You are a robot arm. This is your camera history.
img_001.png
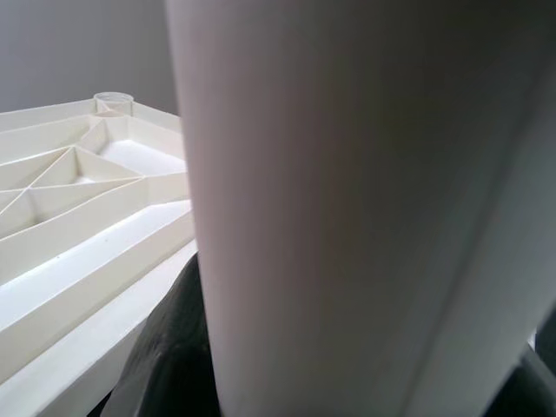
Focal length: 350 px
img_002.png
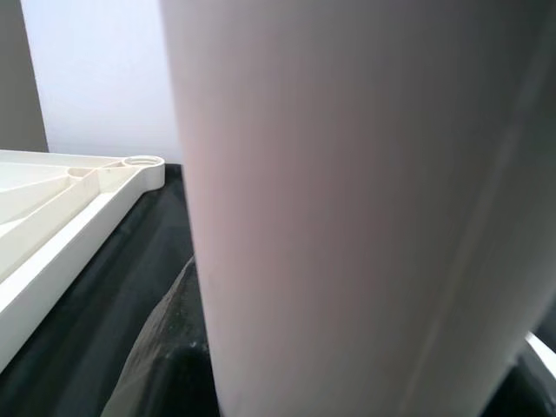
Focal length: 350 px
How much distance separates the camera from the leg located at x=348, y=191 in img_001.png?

5.1 cm

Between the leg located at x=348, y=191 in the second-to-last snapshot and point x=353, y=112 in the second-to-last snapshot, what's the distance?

1.1 cm

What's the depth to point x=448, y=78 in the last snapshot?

4.4 cm

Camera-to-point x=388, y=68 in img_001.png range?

4.5 cm

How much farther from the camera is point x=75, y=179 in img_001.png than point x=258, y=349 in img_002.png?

24.8 cm

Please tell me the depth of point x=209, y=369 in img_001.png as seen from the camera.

6.3 cm

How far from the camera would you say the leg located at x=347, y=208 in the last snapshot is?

5.1 cm

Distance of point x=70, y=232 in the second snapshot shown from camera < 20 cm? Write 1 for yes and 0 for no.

0

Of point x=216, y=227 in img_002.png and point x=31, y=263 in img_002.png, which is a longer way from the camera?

point x=31, y=263 in img_002.png

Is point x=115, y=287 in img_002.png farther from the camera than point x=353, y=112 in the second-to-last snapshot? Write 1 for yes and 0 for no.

1

